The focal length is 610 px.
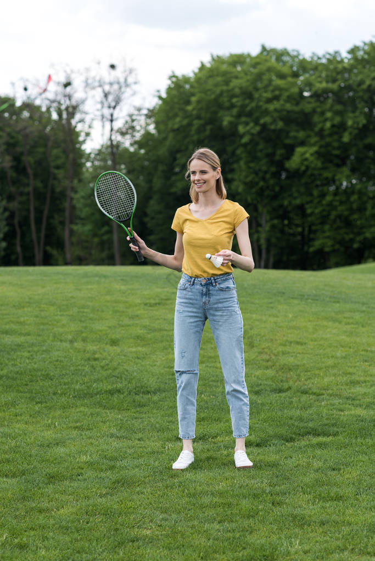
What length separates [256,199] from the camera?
39438mm

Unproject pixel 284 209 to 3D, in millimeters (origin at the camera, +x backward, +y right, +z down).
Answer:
(-40438, 6441, -4758)

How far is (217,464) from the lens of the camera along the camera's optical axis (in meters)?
5.45

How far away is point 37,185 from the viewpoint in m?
49.8

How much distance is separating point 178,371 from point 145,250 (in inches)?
42.8

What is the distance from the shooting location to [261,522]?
4.21 m

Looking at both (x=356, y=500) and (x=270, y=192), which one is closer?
(x=356, y=500)

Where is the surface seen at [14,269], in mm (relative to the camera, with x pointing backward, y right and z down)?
(-20016, -5724, -362)

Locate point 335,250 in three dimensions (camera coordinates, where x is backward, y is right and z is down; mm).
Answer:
(-39812, 9692, -1982)

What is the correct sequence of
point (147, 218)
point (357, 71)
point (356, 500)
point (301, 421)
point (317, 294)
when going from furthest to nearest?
point (147, 218) → point (357, 71) → point (317, 294) → point (301, 421) → point (356, 500)

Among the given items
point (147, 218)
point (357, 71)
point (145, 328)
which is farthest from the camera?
point (147, 218)

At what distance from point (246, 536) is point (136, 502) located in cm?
93

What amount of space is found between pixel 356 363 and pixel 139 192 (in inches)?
1572

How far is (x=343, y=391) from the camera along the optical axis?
8.02 metres

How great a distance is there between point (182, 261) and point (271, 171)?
34.8m

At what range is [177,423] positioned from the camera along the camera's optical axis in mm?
6871

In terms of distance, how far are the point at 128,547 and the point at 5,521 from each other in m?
0.98

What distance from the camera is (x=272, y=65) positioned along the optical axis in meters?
38.2

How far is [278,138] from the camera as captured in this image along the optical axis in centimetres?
3884

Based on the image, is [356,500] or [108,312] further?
[108,312]

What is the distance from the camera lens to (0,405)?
7.55 metres

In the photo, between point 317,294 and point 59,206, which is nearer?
point 317,294

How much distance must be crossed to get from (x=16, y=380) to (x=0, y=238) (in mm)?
41556
